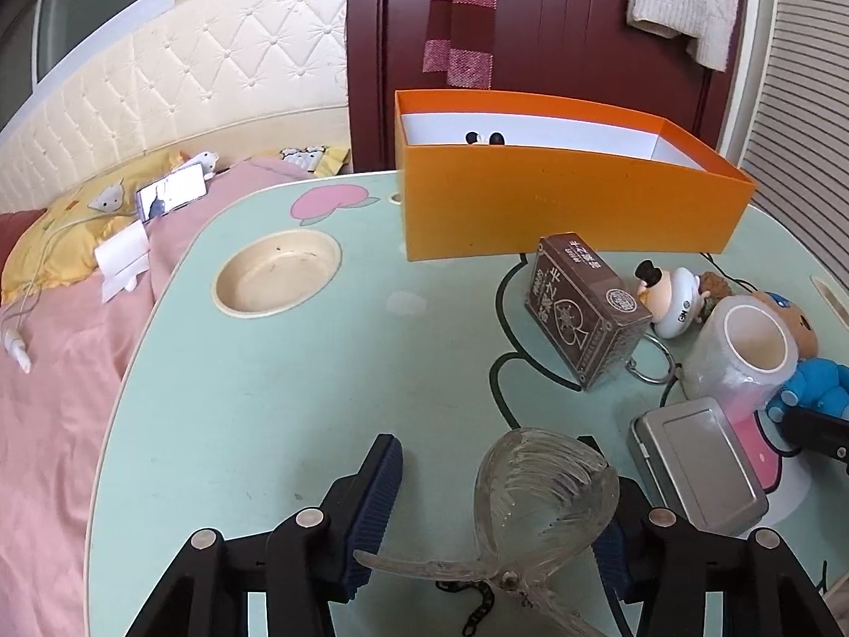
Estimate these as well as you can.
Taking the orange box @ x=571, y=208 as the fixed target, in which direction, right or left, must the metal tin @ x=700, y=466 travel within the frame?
left
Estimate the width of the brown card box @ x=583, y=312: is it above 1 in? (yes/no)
Yes.
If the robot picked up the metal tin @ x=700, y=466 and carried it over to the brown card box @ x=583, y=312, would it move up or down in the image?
up
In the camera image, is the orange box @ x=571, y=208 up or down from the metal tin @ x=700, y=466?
up
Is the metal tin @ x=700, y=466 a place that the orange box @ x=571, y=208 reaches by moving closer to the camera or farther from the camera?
closer
